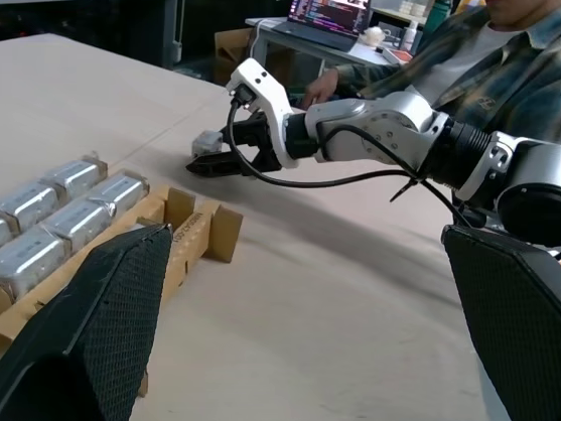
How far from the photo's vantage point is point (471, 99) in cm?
83.7

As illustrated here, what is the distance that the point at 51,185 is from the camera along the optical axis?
309 mm

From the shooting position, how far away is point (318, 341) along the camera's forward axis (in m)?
0.300

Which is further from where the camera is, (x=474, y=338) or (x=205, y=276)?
(x=205, y=276)

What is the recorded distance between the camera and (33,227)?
0.268 meters

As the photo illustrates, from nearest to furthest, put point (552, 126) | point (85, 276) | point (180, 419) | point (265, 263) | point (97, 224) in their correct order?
point (85, 276) < point (180, 419) < point (97, 224) < point (265, 263) < point (552, 126)

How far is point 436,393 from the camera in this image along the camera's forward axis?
0.286 m

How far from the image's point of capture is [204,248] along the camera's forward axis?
0.338m

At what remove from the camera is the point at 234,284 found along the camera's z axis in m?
0.331

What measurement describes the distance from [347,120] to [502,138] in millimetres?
130

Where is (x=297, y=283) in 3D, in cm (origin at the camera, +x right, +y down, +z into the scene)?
(1.5, 6.4, 34.8)

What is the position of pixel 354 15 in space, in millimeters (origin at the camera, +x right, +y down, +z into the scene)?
(282, -750, 1523)

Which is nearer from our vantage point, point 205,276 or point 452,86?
point 205,276

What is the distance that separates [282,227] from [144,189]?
0.143m

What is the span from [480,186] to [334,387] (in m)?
0.204

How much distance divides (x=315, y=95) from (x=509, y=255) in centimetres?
110.1

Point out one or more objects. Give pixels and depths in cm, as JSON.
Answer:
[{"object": "person", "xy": [512, 38], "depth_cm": 81.9}, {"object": "open laptop", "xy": [330, 9], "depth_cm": 153.8}]

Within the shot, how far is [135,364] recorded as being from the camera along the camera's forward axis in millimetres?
77
